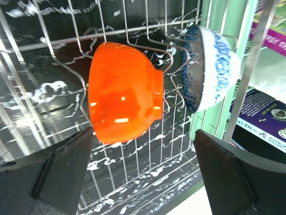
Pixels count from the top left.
- checking depth order, the rack at column 129, row 31 or the glossy orange bowl at column 123, row 91 nearer the camera?
= glossy orange bowl
- Estimate how far the glossy orange bowl at column 123, row 91 lies from the rack at column 129, row 31 in the physical scene. Use inches. Leave out the unit.
= 5.1
- How far is the spot at column 36, row 140 from me, looking through this camera? Use inches. Leave out the unit.
= 9.7
- camera to the spot at column 228, row 17 distance pls
Use inches. Leave out the unit.
= 10.2
- The spot at column 14, row 55 — depth? Use inches. Leave out the unit.
= 7.4
- Give me the range from the camera to the spot at column 23, row 123. Use inches. Leave out the unit.
= 8.9
- Depth estimate for the spot at column 102, row 199, please. Use inches. Leave out the unit.
= 15.6
- How far does the spot at column 29, row 77 lie from the point of view of this shot? Use inches. Leave out the unit.
= 8.1
